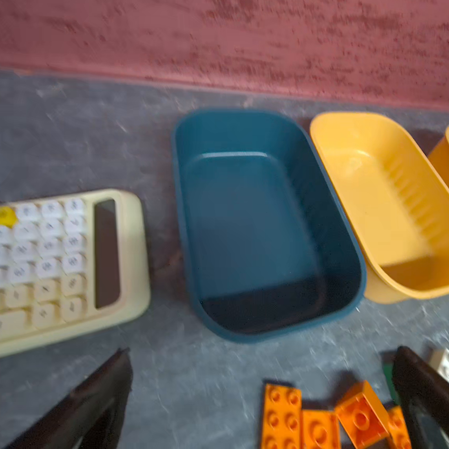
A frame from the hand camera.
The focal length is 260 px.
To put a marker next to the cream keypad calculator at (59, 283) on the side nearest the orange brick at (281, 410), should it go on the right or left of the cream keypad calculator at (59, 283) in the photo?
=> right
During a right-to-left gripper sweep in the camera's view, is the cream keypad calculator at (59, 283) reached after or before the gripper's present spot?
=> after
